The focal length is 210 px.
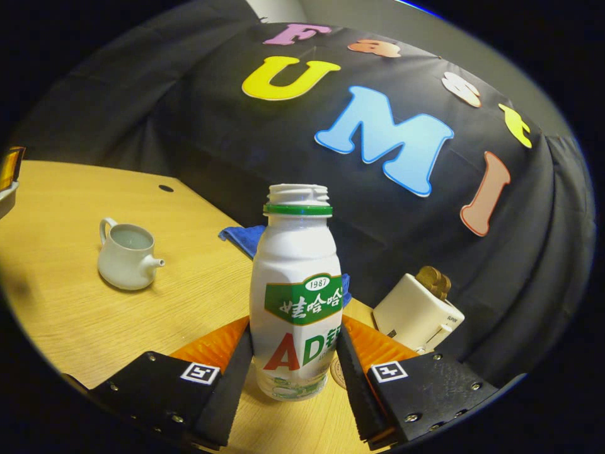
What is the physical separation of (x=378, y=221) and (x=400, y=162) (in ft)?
0.631

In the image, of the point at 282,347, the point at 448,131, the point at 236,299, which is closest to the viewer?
the point at 282,347

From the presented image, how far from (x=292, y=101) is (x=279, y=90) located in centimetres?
8.0

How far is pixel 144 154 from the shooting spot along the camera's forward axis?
53.5 cm

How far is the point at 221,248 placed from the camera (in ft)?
1.355

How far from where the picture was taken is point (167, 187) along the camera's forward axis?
55.3cm

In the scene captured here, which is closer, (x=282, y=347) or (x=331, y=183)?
(x=282, y=347)

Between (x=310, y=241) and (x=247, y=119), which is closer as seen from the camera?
(x=310, y=241)

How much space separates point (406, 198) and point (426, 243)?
0.498 ft

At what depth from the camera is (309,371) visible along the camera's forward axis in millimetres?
100

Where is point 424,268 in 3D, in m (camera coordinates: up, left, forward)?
(-0.109, -0.294, 0.413)

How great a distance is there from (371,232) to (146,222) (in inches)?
21.00

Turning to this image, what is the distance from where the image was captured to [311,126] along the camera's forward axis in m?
0.517

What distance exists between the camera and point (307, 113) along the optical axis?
20.29 inches

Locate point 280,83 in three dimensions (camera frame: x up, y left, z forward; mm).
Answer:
(554, 65, 520)

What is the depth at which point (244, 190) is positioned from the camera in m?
0.593

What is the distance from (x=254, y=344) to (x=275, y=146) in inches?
22.45

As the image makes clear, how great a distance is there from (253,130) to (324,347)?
2.131ft

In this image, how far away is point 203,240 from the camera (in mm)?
402

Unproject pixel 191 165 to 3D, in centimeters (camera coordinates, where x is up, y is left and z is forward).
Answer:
(24.1, 37.3, 58.5)

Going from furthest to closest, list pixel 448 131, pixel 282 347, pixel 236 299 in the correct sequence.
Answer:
pixel 448 131, pixel 236 299, pixel 282 347

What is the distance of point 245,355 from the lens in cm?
9.8

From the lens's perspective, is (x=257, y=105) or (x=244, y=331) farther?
(x=257, y=105)
